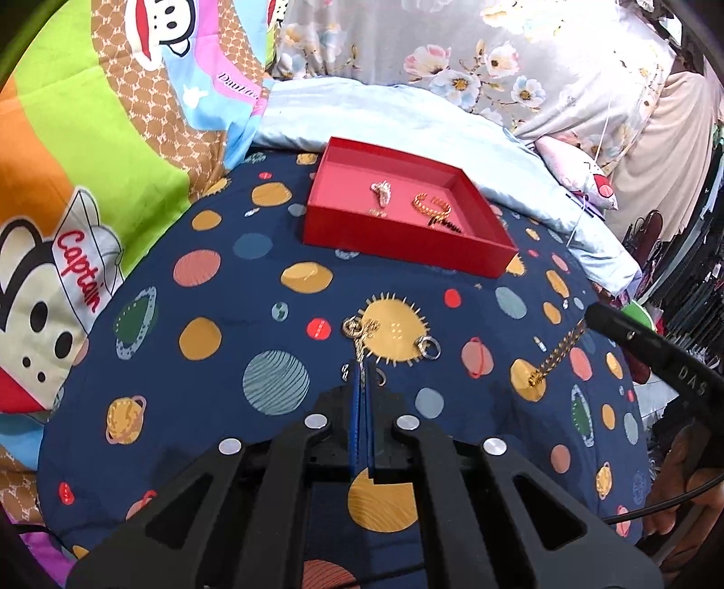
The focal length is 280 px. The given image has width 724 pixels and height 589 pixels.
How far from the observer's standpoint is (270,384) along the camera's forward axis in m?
0.18

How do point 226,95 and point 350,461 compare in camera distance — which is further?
point 226,95

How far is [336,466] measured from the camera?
6.4 cm

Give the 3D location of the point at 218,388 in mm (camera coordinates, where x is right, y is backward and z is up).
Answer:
(-100, -167, -65)

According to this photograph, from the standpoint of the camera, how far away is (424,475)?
0.06m

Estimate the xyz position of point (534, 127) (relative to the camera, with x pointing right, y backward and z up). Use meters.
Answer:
(0.807, -0.944, 0.777)

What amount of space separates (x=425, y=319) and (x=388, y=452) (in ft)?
0.63

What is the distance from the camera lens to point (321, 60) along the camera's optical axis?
0.87 meters

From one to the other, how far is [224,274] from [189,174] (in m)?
0.17

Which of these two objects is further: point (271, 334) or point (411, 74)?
point (411, 74)

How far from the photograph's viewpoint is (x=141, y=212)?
0.21m

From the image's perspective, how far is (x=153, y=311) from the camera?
0.616ft

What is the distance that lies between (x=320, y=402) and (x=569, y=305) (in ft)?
1.36

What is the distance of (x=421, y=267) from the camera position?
298 millimetres

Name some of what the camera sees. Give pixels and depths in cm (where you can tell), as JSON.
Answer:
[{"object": "gold charm bracelet", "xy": [359, 337]}, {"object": "red tray", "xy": [403, 247], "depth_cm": 28.5}, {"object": "gold chain", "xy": [554, 358]}, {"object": "silver ring", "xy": [430, 347]}, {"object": "pink plush", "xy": [579, 176], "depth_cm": 80.2}, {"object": "pale blue quilt", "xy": [407, 118], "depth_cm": 72.0}]

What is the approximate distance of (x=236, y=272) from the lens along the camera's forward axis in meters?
0.24

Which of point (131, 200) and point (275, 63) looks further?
point (275, 63)

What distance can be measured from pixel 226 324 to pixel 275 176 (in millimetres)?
264
